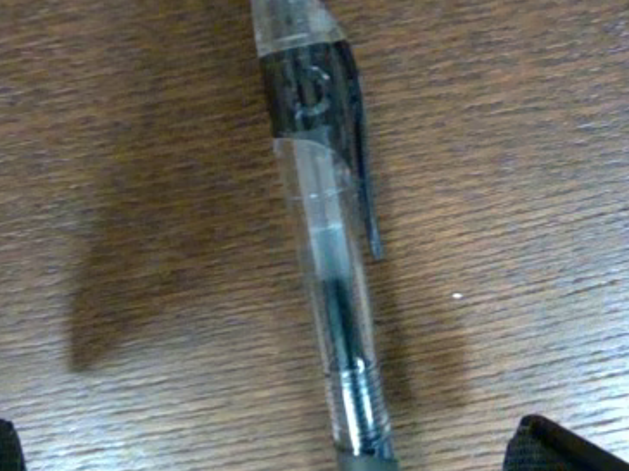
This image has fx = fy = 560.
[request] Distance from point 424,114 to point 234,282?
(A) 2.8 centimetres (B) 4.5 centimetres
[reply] (B) 4.5 centimetres
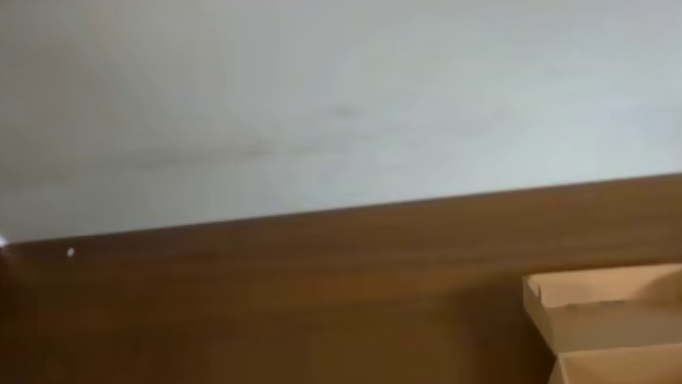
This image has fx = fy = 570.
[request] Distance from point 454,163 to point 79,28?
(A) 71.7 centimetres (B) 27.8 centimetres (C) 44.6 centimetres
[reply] (C) 44.6 centimetres
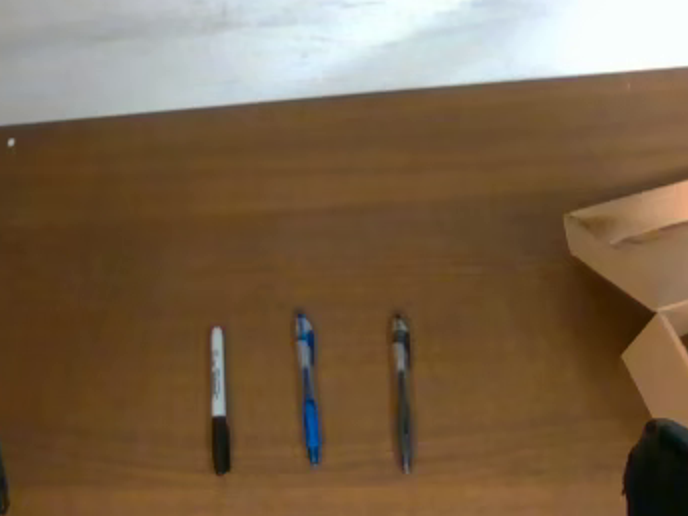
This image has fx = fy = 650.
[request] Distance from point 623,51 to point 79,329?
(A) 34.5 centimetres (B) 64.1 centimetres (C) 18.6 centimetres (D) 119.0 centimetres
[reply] (B) 64.1 centimetres
